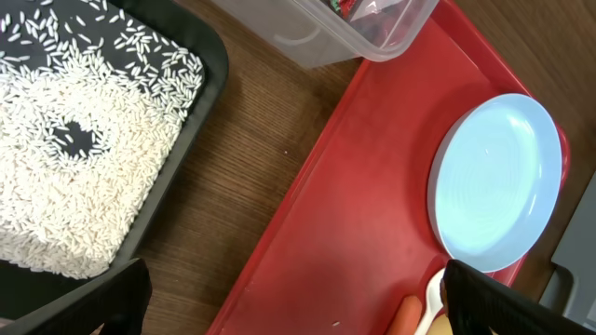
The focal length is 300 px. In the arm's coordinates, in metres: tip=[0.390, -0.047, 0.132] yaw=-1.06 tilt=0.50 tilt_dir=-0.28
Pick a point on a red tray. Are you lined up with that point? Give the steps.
Red tray: pixel (348, 254)
Spot straight below the gripper: (227, 192)
Gap right in the image ≈ 0.107 m
Gap up in the image ≈ -0.062 m
Image right, in the arm's axes = (cos(yaw), sin(yaw)) = (cos(-1.06), sin(-1.06)) = (0.489, -0.872)
Image up, in the arm's axes = (-sin(yaw), cos(yaw)) = (0.872, 0.489)
Move = gap right × image right + gap up × image up = 0.107 × (0.489, -0.872) + (-0.062) × (0.872, 0.489) = (-0.002, -0.124) m
Goal = tip + move = (0.390, -0.047) + (-0.002, -0.124) = (0.388, -0.171) m
Length of the move = √((-0.002)² + (-0.124)²) = 0.124 m
Lined up (within 0.02 m)? 0.124 ≥ 0.02, so no
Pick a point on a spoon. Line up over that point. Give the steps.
Spoon: pixel (433, 288)
Spot straight below the gripper: (227, 192)
Gap right in the image ≈ 0.204 m
Gap up in the image ≈ -0.109 m
Image right, in the arm's axes = (cos(yaw), sin(yaw)) = (cos(-1.06), sin(-1.06)) = (0.489, -0.872)
Image up, in the arm's axes = (-sin(yaw), cos(yaw)) = (0.872, 0.489)
Move = gap right × image right + gap up × image up = 0.204 × (0.489, -0.872) + (-0.109) × (0.872, 0.489) = (0.005, -0.231) m
Goal = tip + move = (0.390, -0.047) + (0.005, -0.231) = (0.395, -0.278) m
Length of the move = √(0.005² + (-0.231)²) = 0.231 m
Already lined up (within 0.02 m)? 0.231 ≥ 0.02, so no
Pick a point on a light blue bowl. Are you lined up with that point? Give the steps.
Light blue bowl: pixel (495, 171)
Spot straight below the gripper: (227, 192)
Gap right in the image ≈ 0.286 m
Gap up in the image ≈ 0.008 m
Image right, in the arm's axes = (cos(yaw), sin(yaw)) = (cos(-1.06), sin(-1.06)) = (0.489, -0.872)
Image up, in the arm's axes = (-sin(yaw), cos(yaw)) = (0.872, 0.489)
Move = gap right × image right + gap up × image up = 0.286 × (0.489, -0.872) + 0.008 × (0.872, 0.489) = (0.147, -0.245) m
Goal = tip + move = (0.390, -0.047) + (0.147, -0.245) = (0.537, -0.292) m
Length of the move = √(0.147² + (-0.245)²) = 0.286 m
Lined up (within 0.02 m)? 0.286 ≥ 0.02, so no
